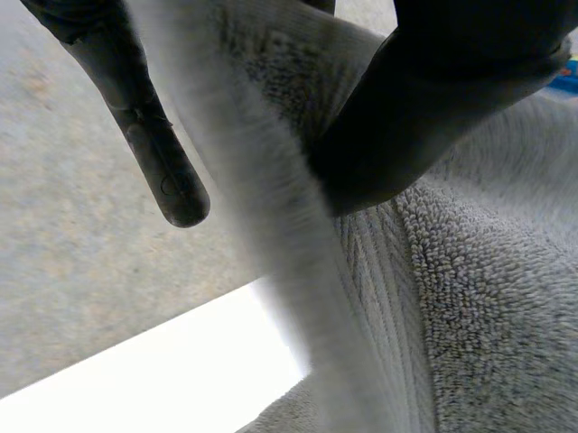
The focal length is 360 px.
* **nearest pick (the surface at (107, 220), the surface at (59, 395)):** the surface at (59, 395)
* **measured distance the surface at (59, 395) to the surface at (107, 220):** 248 millimetres
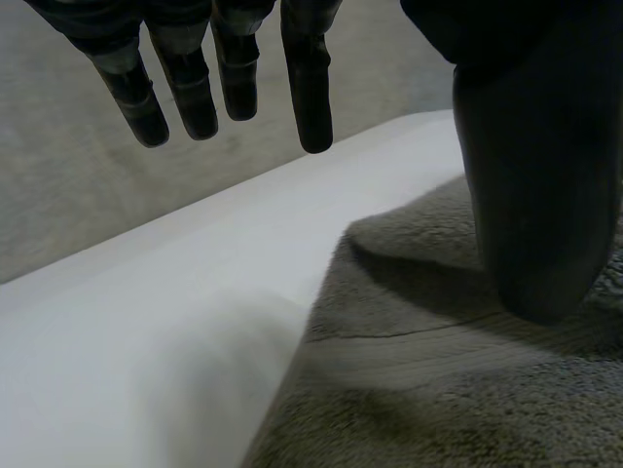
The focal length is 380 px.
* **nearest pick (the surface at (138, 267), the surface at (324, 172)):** the surface at (138, 267)
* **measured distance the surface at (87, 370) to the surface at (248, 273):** 168 millimetres
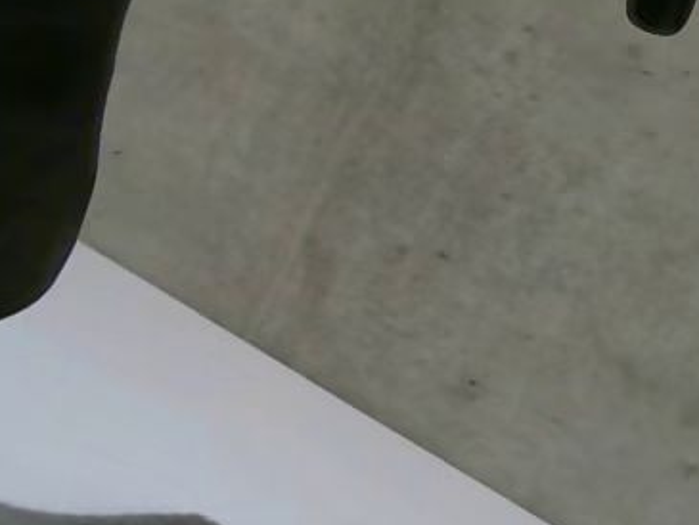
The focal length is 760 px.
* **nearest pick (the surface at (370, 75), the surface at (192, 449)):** the surface at (192, 449)
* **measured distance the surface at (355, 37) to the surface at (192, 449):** 380 millimetres
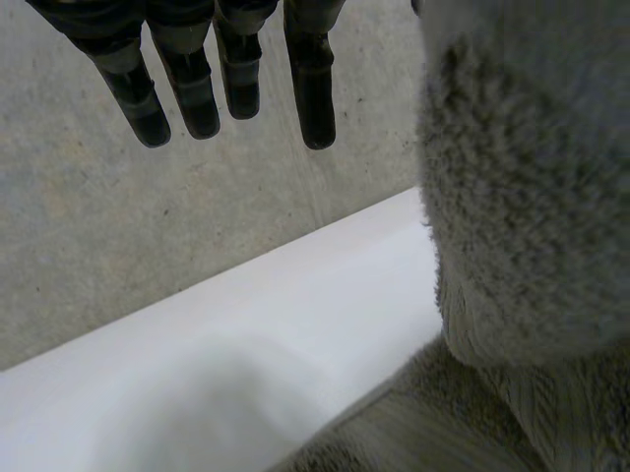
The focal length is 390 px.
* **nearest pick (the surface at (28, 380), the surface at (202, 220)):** the surface at (28, 380)
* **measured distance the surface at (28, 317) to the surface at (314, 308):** 314 millimetres
